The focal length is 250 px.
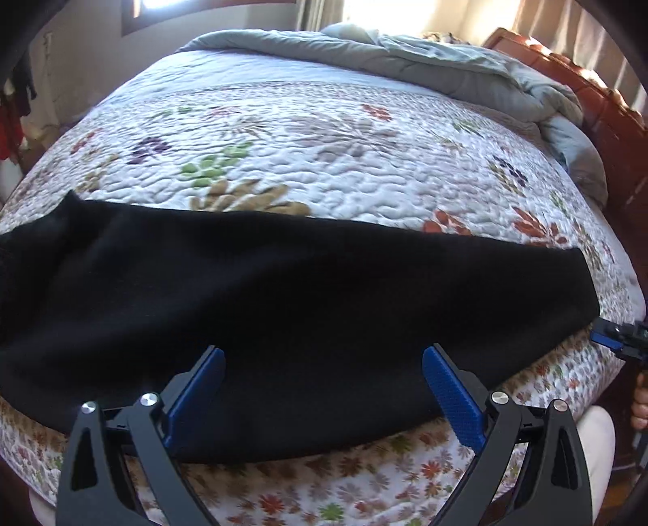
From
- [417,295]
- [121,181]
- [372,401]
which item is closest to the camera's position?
[372,401]

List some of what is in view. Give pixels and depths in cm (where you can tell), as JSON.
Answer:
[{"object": "floral quilt", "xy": [324, 153], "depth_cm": 25.9}, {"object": "bunched grey blanket", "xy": [425, 68]}, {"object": "black pants", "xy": [283, 291], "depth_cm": 14.6}, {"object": "wooden headboard", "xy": [587, 93]}]

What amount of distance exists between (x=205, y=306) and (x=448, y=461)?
0.186 m

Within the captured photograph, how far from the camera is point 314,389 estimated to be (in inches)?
4.96

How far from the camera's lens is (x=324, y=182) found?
0.756ft

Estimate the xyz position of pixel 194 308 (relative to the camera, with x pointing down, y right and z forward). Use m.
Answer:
(0.019, -0.077, 0.133)

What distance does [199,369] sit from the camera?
0.085 meters

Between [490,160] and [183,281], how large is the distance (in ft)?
1.611

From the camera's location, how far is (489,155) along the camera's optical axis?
14.08 inches

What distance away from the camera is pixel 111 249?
13.8 cm

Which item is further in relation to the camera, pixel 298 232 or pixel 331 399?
pixel 298 232

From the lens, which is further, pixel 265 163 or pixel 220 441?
pixel 265 163

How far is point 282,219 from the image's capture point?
0.163 meters

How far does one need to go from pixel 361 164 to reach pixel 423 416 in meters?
0.249

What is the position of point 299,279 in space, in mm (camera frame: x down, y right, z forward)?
(2, -14, 149)

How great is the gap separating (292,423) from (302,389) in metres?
0.020

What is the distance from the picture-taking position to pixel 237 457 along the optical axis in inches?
4.00

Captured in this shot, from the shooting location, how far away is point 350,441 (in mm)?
115
